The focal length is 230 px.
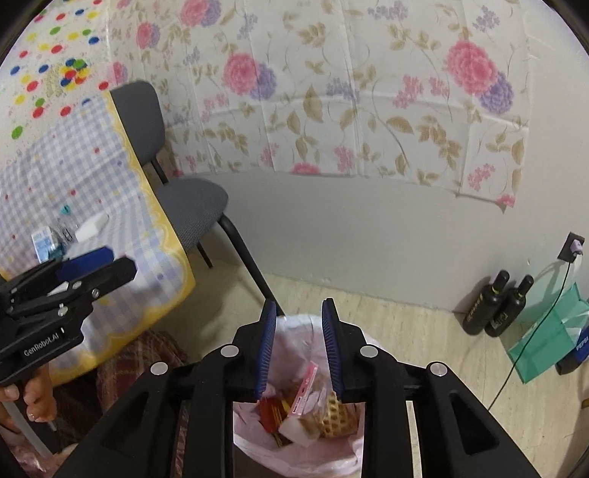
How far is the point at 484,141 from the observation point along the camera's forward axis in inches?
12.42

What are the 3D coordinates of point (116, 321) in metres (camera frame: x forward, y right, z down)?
(0.251, -0.259, 0.115)

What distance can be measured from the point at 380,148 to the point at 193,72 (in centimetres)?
53.1

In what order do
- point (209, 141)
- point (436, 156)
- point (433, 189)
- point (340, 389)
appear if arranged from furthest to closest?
point (209, 141) → point (433, 189) → point (436, 156) → point (340, 389)

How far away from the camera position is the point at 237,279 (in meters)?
0.883

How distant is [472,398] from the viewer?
0.044 m

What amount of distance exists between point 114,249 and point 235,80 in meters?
0.458

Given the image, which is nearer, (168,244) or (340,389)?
(340,389)

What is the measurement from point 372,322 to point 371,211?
0.340 meters

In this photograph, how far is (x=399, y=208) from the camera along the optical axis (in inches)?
19.75

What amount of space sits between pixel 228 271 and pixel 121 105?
73.7 cm

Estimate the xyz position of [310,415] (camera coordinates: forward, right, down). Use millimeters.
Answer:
(360, 31, 342)

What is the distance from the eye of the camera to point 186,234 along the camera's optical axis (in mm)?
324

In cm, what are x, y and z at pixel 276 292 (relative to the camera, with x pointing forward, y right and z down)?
(80.3, -6.4, 18.7)

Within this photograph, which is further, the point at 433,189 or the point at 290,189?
the point at 290,189

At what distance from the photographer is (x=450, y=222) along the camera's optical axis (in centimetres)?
45.5

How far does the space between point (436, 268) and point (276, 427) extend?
545mm

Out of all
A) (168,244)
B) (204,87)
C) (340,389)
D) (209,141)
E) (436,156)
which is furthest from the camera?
(209,141)

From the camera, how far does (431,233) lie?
497mm

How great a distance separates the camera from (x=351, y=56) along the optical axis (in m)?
0.339

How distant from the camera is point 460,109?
30.7 cm

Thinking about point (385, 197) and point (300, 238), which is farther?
point (300, 238)

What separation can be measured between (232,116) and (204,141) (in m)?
0.142
